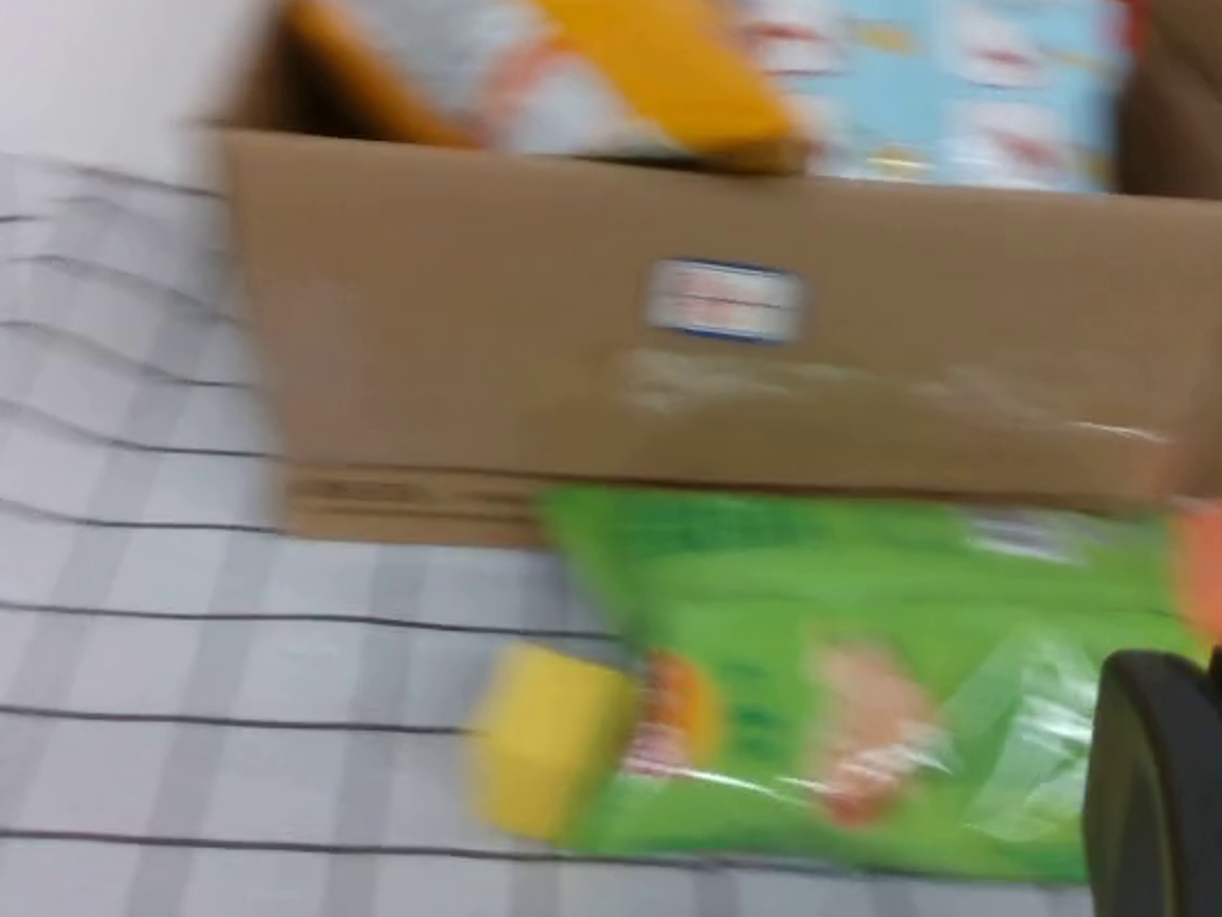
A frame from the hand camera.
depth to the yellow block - 34.5 centimetres
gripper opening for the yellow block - 3.7 centimetres
